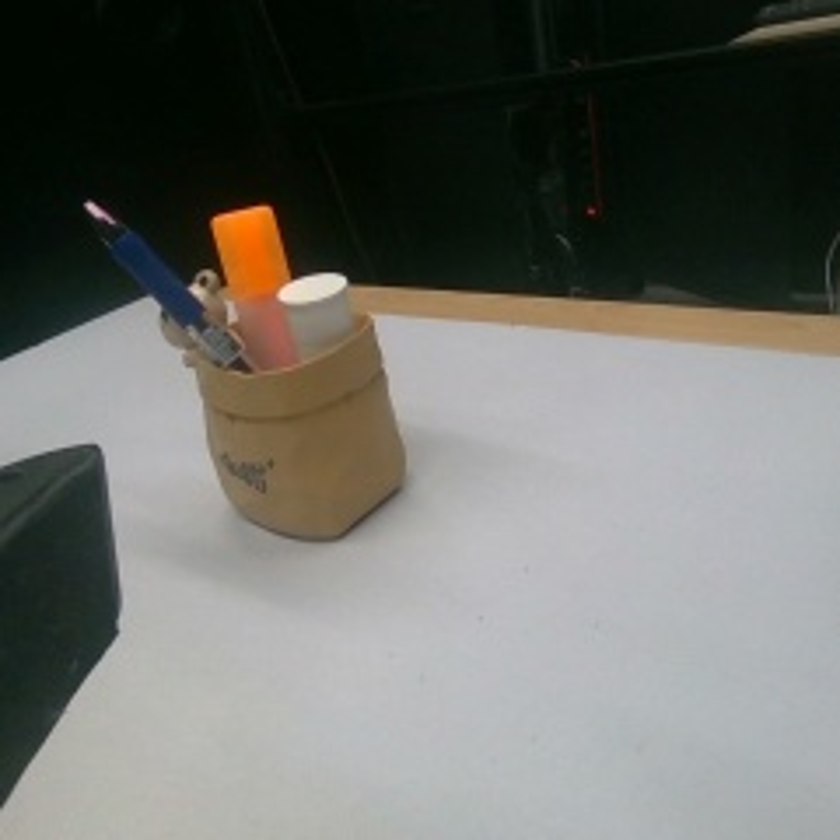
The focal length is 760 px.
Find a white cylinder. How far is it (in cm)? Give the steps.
Position in the image: (313, 313)
Edges: (306, 278), (336, 338)
Apparent size = √((336 - 306)² + (338 - 278)²) = 67 px
Physical size ≈ 2.6 cm
Depth = focal length · physical size / apparent size = 760 · 2.6 / 67 = 29.5 cm
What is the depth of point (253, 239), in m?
0.312
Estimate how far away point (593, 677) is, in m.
0.221
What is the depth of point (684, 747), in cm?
19.5
